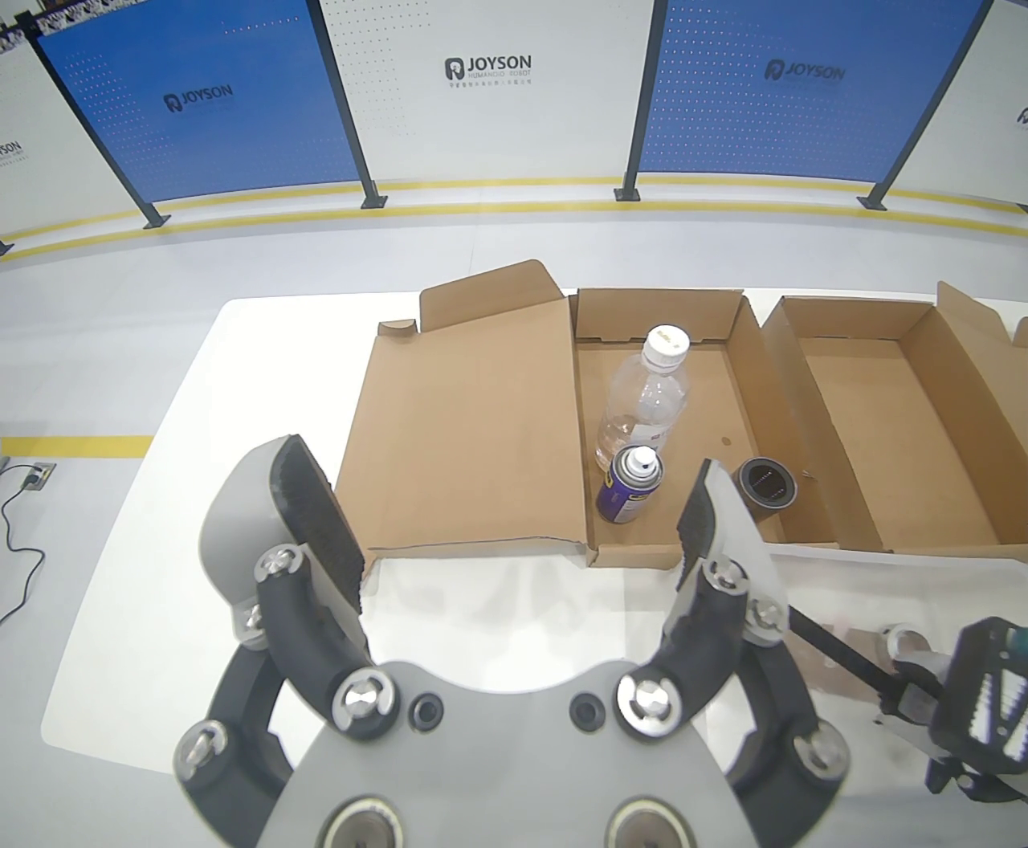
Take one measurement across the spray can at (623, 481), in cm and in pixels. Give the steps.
True span: about 3.9 cm
Edge pixels: (607, 475), (651, 493)
Apparent span = sqrt((651 - 607)^2 + (493 - 475)^2) = 48 px
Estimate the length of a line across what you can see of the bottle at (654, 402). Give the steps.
True span: about 6.0 cm
Edge pixels: (610, 391), (682, 409)
Apparent span = sqrt((682 - 610)^2 + (409 - 391)^2) = 74 px
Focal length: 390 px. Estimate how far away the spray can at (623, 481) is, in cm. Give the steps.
Depth = focal length * true span / apparent span = 390 * 3.9 / 48 = 31.7 cm
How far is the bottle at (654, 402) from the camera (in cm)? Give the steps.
Depth = focal length * true span / apparent span = 390 * 6.0 / 74 = 31.6 cm
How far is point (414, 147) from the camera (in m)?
2.041
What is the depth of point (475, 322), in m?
0.502
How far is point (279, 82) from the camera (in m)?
1.740
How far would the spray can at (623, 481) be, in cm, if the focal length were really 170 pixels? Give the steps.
Depth = focal length * true span / apparent span = 170 * 3.9 / 48 = 13.8 cm
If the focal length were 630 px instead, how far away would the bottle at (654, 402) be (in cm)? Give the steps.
Depth = focal length * true span / apparent span = 630 * 6.0 / 74 = 51.1 cm
